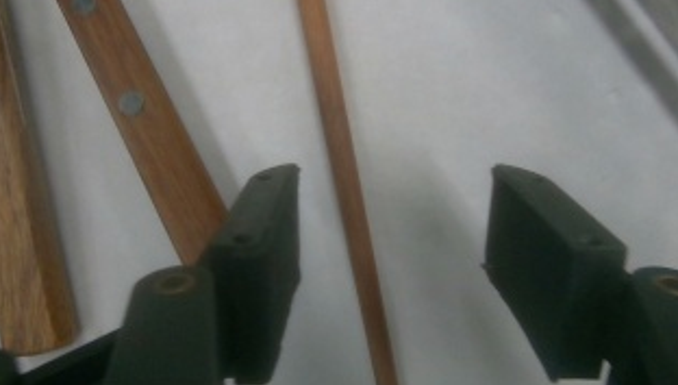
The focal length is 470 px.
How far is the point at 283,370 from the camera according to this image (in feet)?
0.431

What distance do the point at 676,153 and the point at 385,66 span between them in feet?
0.272

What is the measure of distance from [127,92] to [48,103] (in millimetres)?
29

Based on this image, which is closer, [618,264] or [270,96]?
[618,264]

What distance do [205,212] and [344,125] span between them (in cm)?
4.2

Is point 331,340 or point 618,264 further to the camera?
point 331,340

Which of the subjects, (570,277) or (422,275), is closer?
(570,277)

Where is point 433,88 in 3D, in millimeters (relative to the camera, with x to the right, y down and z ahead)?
(26, -28, 127)

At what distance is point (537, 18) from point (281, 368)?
118 millimetres

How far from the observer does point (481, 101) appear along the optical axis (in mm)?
126

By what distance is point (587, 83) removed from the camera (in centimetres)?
12.5

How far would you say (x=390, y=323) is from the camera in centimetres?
13.0

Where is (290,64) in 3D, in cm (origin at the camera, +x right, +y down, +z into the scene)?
(-1.3, -3.5, 12.7)

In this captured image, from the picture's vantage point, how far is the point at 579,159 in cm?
12.6

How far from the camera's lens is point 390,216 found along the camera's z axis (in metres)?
0.129

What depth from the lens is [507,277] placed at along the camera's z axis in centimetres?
9.0

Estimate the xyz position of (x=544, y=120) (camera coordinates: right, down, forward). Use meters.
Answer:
(0.056, -0.020, 0.126)

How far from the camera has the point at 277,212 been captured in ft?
0.267

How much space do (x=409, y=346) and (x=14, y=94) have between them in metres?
0.120

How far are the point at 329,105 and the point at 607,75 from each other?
0.076 metres

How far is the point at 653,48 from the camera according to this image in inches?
4.89
